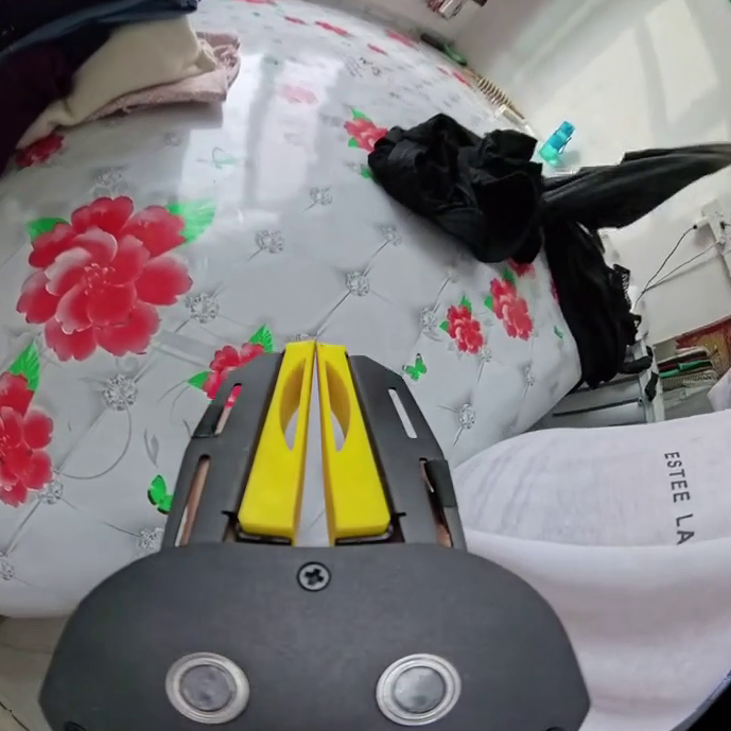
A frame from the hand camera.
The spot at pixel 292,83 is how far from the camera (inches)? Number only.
17.0

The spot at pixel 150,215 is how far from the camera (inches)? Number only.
9.9

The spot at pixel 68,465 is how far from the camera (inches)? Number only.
6.6

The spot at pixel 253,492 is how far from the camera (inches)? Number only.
2.6

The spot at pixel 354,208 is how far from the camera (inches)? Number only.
15.7

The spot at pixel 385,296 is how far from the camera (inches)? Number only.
15.0

